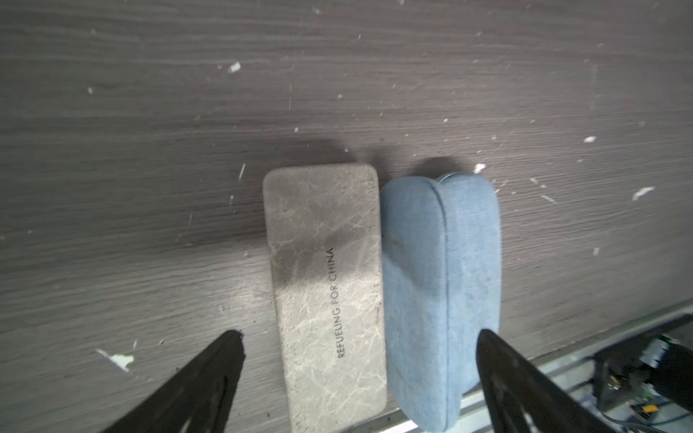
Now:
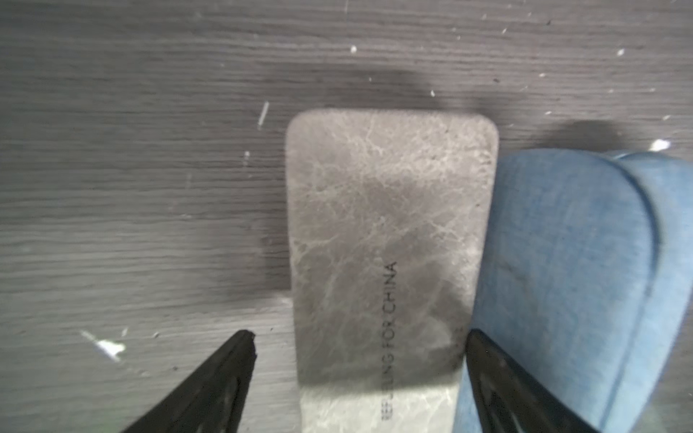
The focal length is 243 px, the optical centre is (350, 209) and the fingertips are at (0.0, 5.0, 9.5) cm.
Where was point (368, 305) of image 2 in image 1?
[319, 277]
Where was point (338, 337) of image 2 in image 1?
[304, 301]
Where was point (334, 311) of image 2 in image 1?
[299, 283]
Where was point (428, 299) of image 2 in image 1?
[354, 268]
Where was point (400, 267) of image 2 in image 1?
[335, 250]
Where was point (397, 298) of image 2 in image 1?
[336, 270]
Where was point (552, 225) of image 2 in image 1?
[408, 215]
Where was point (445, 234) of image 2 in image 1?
[357, 228]
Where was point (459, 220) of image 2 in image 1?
[364, 219]
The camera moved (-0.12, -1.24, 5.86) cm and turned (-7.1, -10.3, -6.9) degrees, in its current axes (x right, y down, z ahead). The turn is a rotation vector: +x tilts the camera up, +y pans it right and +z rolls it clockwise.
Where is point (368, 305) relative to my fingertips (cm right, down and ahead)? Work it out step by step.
Match in image 1: (319, 277)
Lens distortion: small
With the camera's turn undone = (319, 277) rotated by (7.1, 10.3, 6.9) degrees = (357, 244)
Shift in y = 244 - 305 = -61 px
Pixels from centre = 244 - 209 = 35 px
Depth = (focal length × move down - pixels from centre × move ahead) / shift = (243 × (-1.24) - 35 × 5.86) / (-61) = (-301.32 - 205.1) / (-61) = -506.42 / (-61) = 8.3 cm
Right of the camera ≈ 0.6 cm
Down from the camera ≈ 3.1 cm
Offset = (right, down, depth) - fingertips = (0.6, 3.1, 8.3) - (0.0, 5.0, 9.5) = (0.6, -1.9, -1.2) cm
Between the fingers? no
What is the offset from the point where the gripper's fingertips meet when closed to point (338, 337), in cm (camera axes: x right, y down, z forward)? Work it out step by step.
Match in image 1: (304, 301)
Lens distortion: small
With the camera's turn undone = (304, 301) rotated by (7.1, 10.3, 6.9) degrees = (341, 263)
Shift in y = 263 - 337 = -74 px
Pixels from centre = 263 - 209 = 54 px
Depth = (focal length × move down - pixels from centre × move ahead) / shift = (243 × (-1.24) - 54 × 5.86) / (-74) = (-301.32 - 316.44) / (-74) = -617.76 / (-74) = 8.3 cm
Right of the camera ≈ -0.4 cm
Down from the camera ≈ 4.1 cm
Offset = (right, down, depth) - fingertips = (-0.4, 4.1, 8.3) - (0.0, 5.0, 9.5) = (-0.4, -0.9, -1.2) cm
Between the fingers? maybe
